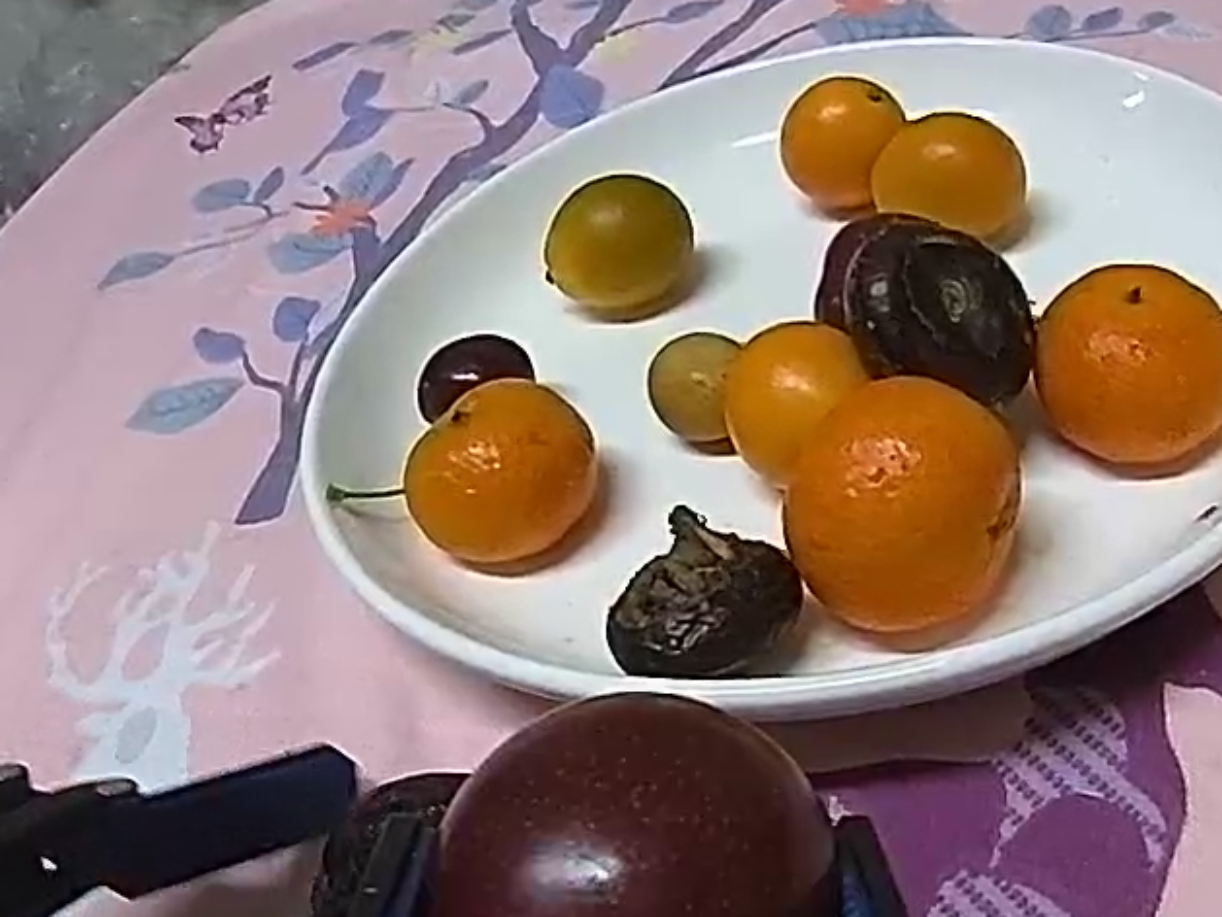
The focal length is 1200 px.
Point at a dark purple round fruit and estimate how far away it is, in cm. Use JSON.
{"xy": [630, 886], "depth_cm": 9.9}
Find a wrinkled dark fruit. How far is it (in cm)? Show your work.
Pixel: (706, 605)
Edges: (634, 575), (776, 646)
Apparent span = √((776 - 634)² + (646 - 575)²) = 159 px
True span ≈ 2.9 cm
Distance = focal length × true span / apparent span = 1200 × 2.9 / 159 = 21.9 cm
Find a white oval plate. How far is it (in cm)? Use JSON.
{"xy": [1137, 158], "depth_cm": 29.6}
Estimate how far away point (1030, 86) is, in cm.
32.5
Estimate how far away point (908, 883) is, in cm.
19.5
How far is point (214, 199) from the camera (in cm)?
51.9
